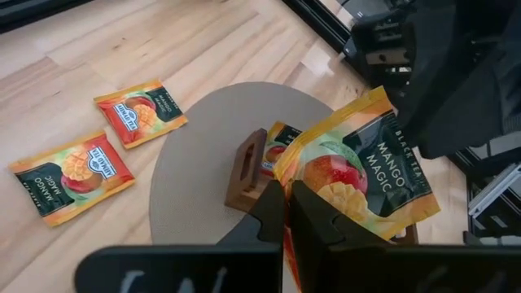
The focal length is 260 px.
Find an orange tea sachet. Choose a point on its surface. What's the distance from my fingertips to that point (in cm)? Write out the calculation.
Where the fingertips would meet: at (287, 194), depth ≈ 11.0 cm
Orange tea sachet: at (71, 176), depth ≈ 23.2 cm
Forward = object depth - fingertip depth = 23.2 - 11.0 = 12.2 cm
Right of the fingertips ≈ -18.0 cm
Down from the fingertips ≈ 0.5 cm
Total distance = √(forward² + right² + down²) = √(12.2² + (-18.0)² + 0.5²) = 21.8 cm
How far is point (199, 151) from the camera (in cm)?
30.7
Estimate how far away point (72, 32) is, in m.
0.29
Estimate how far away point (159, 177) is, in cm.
27.4
